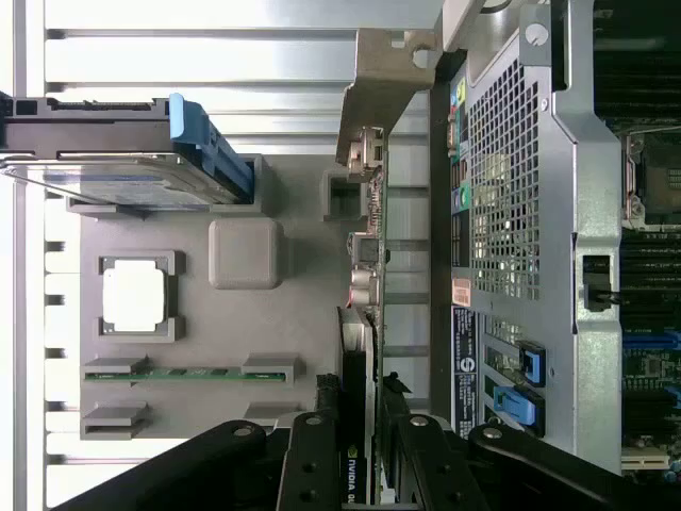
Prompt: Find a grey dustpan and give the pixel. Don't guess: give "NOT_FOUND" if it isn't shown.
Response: NOT_FOUND

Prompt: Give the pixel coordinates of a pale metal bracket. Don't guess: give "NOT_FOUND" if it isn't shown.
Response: <378, 84>

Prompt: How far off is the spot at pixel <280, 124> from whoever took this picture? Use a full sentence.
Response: In this image, the depth of the spot at pixel <280, 124> is roughly 244 millimeters.

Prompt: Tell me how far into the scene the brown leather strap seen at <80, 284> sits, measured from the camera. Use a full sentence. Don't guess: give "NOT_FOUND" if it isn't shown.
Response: NOT_FOUND

